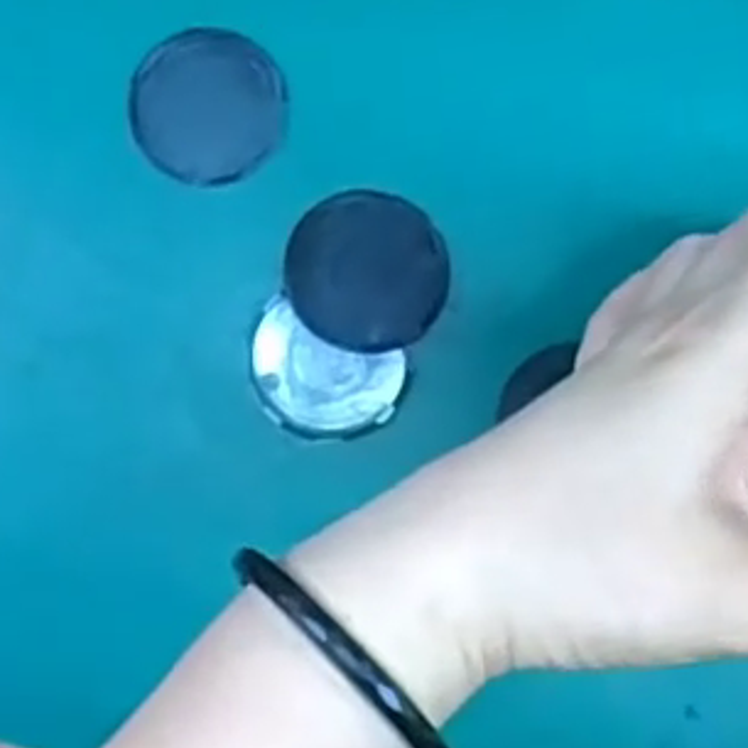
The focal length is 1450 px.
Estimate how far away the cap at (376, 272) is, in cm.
46.0
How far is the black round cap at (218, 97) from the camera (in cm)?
47.3
